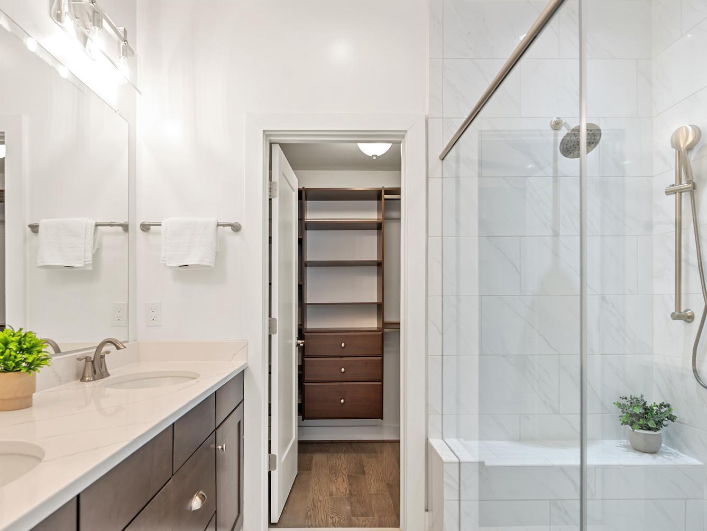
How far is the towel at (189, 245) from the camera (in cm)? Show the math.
Endpoints: (161, 241), (217, 241)
Actual size ≈ 27.7 cm
Size in the image = 217 - 161 = 56 px
Focal length ≈ 420 px
Distance from the camera = focal length × actual size / size in the image = 420 × 27.7 / 56 = 207.8 cm
